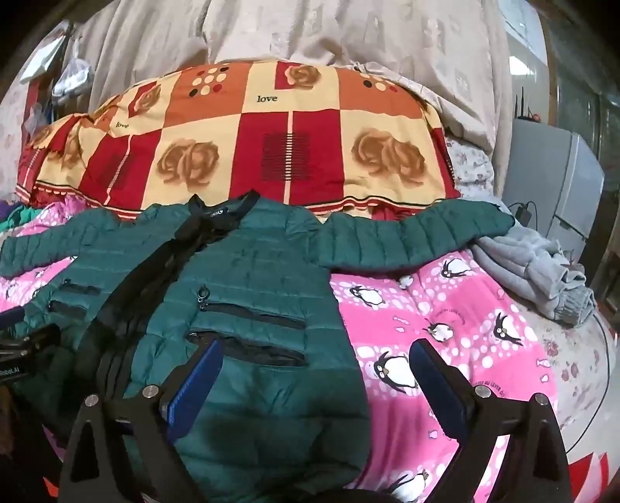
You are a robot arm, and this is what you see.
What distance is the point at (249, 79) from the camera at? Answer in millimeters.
509

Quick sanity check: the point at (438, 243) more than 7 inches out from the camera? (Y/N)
Y

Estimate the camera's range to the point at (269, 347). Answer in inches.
8.1

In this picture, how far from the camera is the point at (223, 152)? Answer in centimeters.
52.2

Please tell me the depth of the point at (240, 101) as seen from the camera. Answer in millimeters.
516

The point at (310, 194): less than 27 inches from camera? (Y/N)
Y

